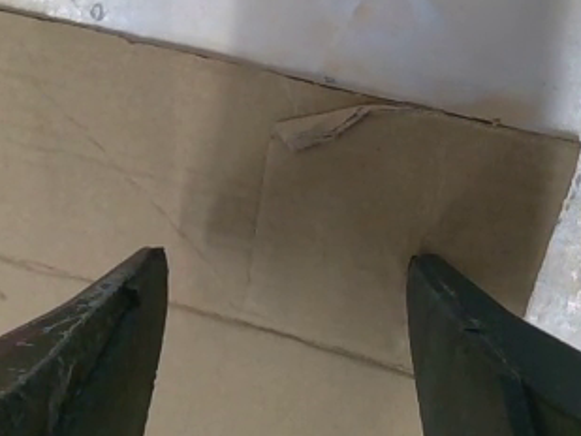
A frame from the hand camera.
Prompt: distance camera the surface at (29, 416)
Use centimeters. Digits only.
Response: 7.5

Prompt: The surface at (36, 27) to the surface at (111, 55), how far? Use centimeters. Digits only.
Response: 1.7

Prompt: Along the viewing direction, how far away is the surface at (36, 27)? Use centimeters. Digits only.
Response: 15.2

